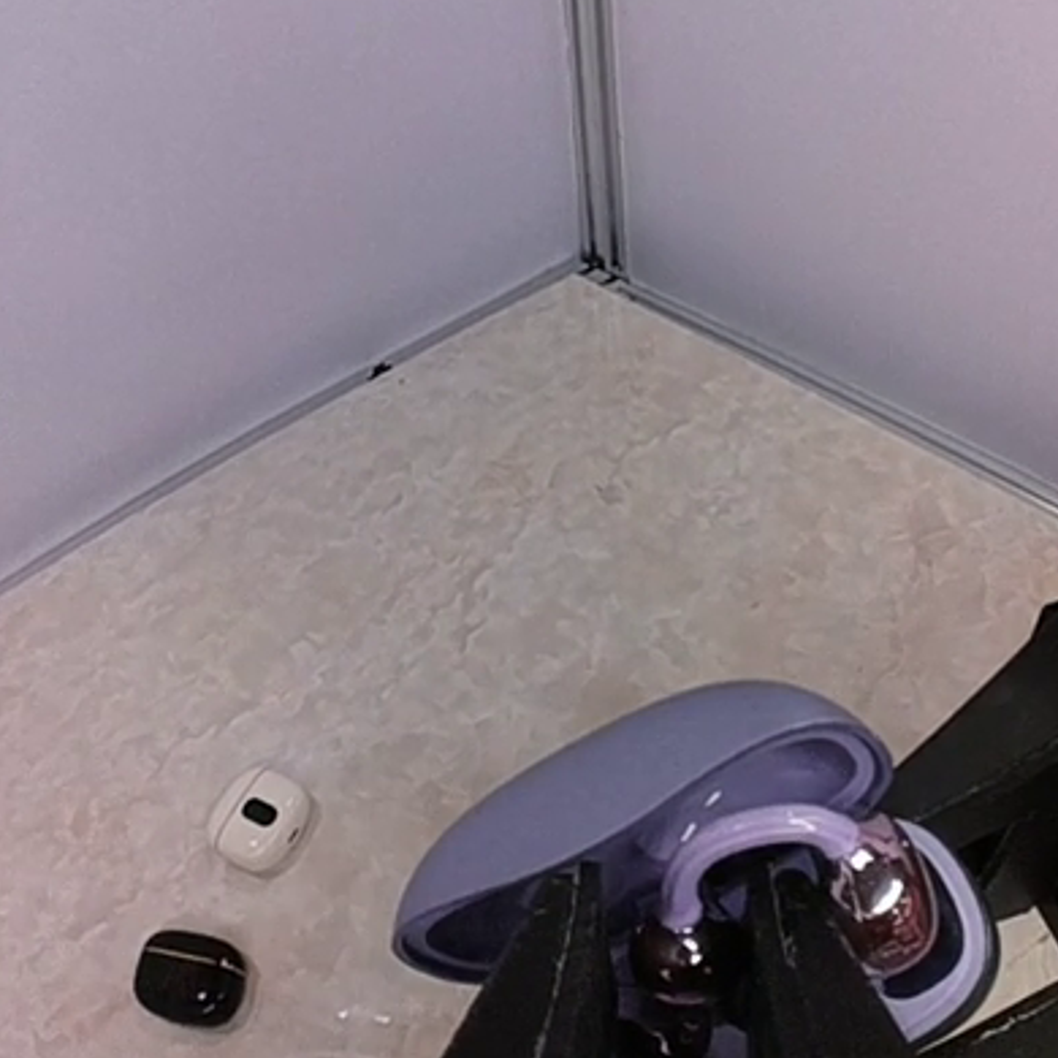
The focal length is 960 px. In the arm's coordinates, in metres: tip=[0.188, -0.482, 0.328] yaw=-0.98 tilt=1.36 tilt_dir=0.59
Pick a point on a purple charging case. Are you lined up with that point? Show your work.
Purple charging case: pixel (614, 798)
Where the gripper would land if lowered vertically: (673, 910)
Offset right in the image ≈ -0.006 m
Offset up in the image ≈ 0.010 m
Image right, in the arm's axes = (cos(yaw), sin(yaw)) = (cos(-0.98), sin(-0.98)) = (0.557, -0.830)
Image up, in the arm's axes = (-sin(yaw), cos(yaw)) = (0.830, 0.557)
Move = offset right · image right + offset up · image up = -0.006 · (0.557, -0.830) + 0.010 · (0.830, 0.557) = (0.005, 0.011) m
Goal = tip + move = (0.188, -0.482) + (0.005, 0.011) = (0.193, -0.471) m
Distance to move = √(0.005² + 0.011²) = 0.012 m
Lined up (within 0.02 m)? 0.012 < 0.02, so yes
